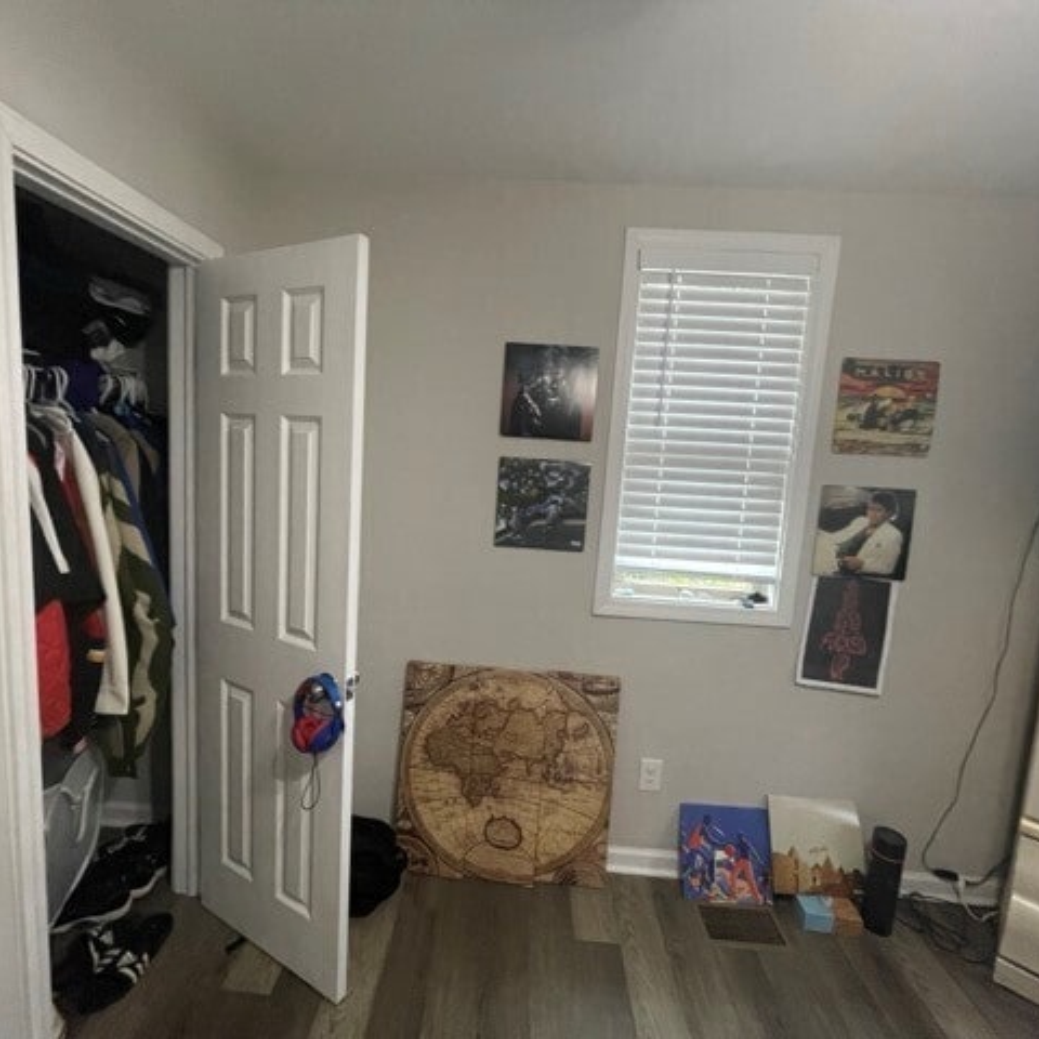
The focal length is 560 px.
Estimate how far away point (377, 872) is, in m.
1.795
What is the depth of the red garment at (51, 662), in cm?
118.8
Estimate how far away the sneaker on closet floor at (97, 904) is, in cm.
163.3
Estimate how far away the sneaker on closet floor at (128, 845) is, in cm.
185.6
